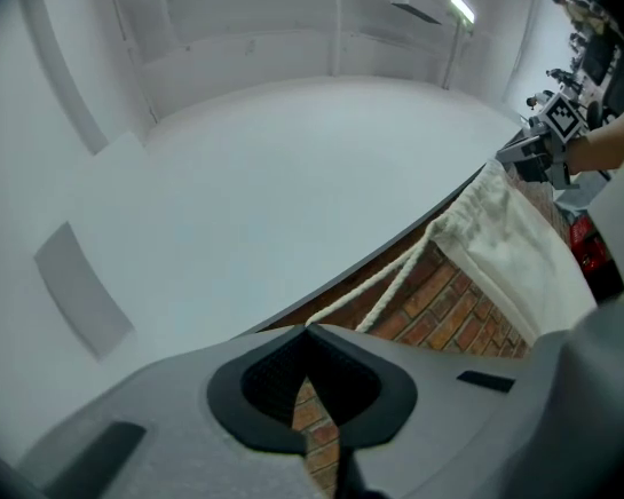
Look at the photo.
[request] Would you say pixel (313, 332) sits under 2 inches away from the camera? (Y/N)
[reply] N.
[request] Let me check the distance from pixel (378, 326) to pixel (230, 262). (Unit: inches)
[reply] 15 inches.
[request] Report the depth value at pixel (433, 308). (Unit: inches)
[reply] 17 inches.
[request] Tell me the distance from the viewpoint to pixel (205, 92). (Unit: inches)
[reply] 37 inches.
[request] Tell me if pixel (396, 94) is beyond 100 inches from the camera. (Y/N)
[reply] N.
